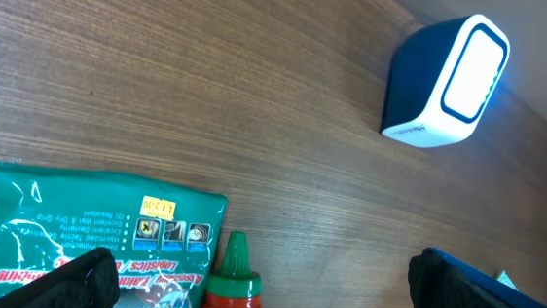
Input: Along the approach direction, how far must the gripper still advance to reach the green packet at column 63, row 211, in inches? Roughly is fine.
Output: About 3 in, forward only.
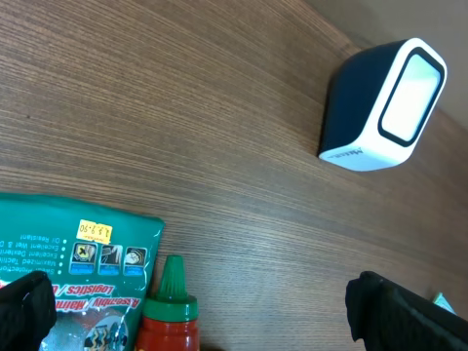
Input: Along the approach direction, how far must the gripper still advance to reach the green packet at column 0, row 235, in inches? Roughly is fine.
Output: About 3 in, forward only.
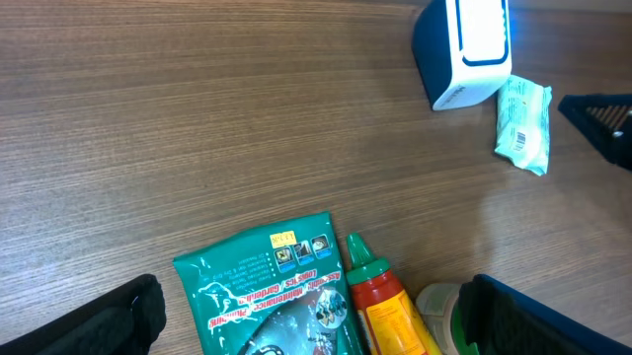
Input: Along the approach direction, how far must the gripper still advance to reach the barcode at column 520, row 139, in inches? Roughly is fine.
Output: About 12 in, forward only.
